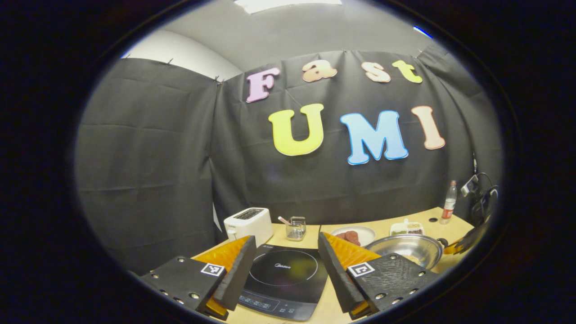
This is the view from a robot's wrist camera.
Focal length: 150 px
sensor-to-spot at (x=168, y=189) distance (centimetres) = 65.1
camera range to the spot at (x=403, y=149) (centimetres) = 63.7
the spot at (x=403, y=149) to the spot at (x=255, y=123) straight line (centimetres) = 97.5
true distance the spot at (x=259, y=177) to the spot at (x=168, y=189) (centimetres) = 61.8
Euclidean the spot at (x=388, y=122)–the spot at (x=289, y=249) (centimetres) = 89.9
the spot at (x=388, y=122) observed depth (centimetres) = 66.9
